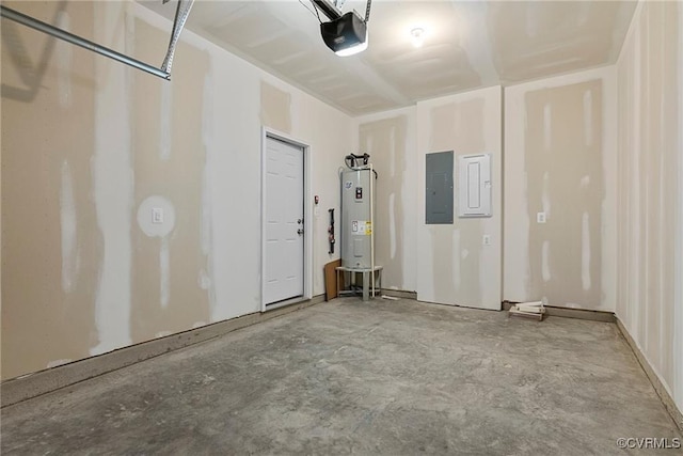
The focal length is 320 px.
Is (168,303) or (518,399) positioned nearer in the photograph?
(518,399)

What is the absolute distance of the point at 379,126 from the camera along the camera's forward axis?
5.53 metres

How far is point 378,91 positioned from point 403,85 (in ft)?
1.26

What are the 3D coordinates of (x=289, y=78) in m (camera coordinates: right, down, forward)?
(-0.68, -1.96, 4.21)

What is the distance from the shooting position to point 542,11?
2.83m

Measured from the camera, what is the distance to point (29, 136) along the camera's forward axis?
2.15 m

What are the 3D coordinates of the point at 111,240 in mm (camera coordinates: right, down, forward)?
(-1828, 102, 2545)

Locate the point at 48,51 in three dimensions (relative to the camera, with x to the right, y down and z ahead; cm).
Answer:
(-203, -122, 222)

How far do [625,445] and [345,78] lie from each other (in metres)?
4.28

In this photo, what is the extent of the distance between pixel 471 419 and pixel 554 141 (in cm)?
378

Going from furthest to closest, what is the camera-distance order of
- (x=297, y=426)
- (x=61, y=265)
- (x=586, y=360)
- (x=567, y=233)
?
(x=567, y=233) > (x=586, y=360) > (x=61, y=265) > (x=297, y=426)

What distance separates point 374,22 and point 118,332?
11.5 ft

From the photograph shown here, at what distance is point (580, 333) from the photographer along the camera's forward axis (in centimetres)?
341

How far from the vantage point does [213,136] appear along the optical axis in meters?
3.37

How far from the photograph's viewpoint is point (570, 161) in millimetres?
4074

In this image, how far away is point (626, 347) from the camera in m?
2.99

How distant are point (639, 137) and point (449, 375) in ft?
8.42

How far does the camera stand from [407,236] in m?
5.23

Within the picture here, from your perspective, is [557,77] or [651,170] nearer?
[651,170]

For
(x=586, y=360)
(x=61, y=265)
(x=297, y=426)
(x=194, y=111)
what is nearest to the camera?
(x=297, y=426)

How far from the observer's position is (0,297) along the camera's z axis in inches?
79.2

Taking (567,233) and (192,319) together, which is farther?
(567,233)

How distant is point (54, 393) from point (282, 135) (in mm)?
3336
